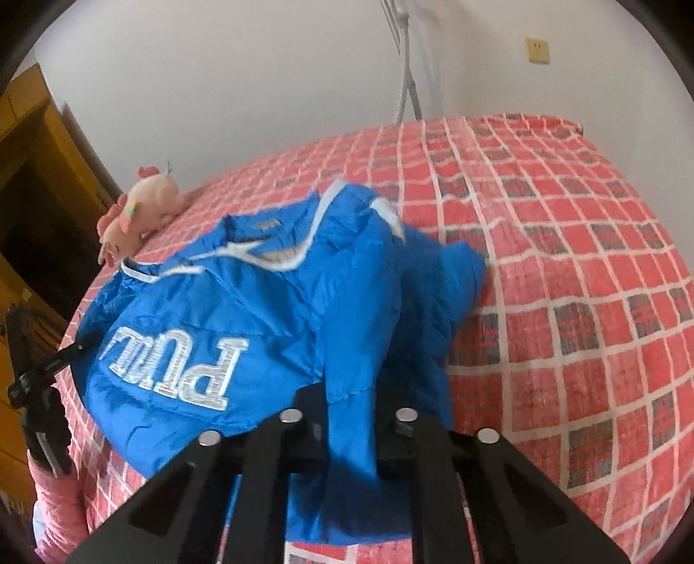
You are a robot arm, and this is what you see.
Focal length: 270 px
Compute the depth of the surface at 528,296 in camera coordinates. Measure in m. Number only.
0.185
Which has the larger depth value, the surface at 445,174 or the surface at 182,109?
surface at 182,109
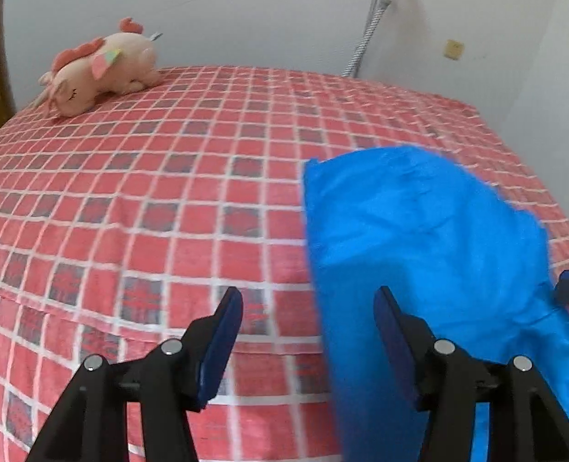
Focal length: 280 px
Compute the depth of the surface at 205,197 in camera coordinates. Measure in m. Number only.
0.321
Which has the larger depth value, the surface at 419,362 or the surface at 148,304?
surface at 148,304
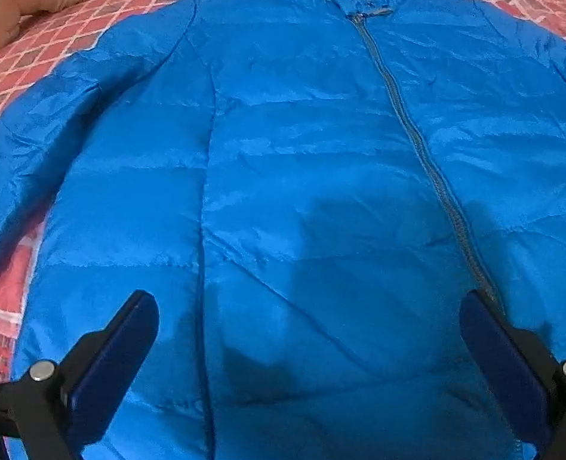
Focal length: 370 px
Compute the depth of the surface at 409,203 in camera coordinates. Measure in m. Number only.
0.177
Which has the larger depth value, the surface at 226,406 or the surface at 291,117?
surface at 291,117
